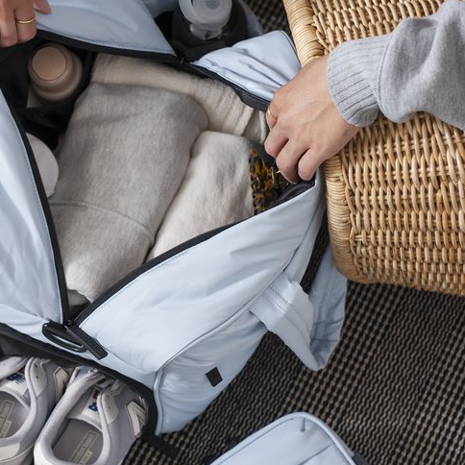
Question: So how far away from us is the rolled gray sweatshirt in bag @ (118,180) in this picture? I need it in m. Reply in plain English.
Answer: Around 1.41 m.

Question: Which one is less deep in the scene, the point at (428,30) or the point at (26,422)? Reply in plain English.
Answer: The point at (428,30) is closest.

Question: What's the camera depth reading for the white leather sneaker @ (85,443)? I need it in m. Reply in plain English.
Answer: That's 1.48 m.

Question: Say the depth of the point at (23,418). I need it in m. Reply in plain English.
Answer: That's 1.48 m.

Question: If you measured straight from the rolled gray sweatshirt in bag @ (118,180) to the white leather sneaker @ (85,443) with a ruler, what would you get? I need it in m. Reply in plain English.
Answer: Roughly 0.29 m.

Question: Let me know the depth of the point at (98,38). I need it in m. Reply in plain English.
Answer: Approximately 1.40 m.

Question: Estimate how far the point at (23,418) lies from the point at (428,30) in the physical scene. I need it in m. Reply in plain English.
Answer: 0.59 m

